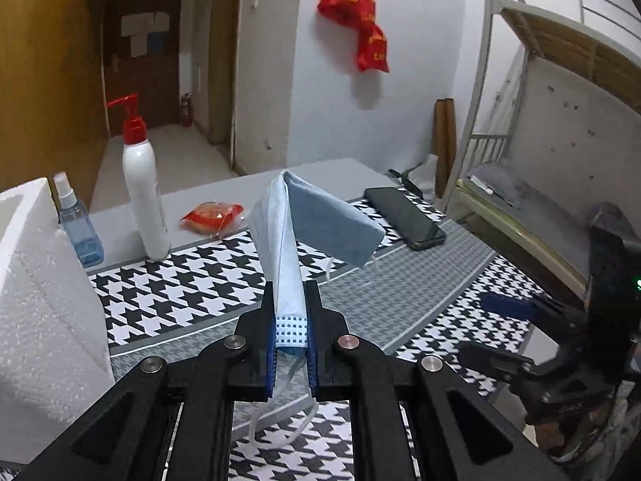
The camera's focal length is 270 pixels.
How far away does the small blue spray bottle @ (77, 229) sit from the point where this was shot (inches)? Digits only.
10.4
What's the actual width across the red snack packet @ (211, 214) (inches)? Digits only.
2.0
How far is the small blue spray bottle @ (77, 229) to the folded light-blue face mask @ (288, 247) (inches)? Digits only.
11.9
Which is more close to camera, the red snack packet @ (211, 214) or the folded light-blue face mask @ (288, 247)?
folded light-blue face mask
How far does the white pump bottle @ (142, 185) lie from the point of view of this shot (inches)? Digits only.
10.1
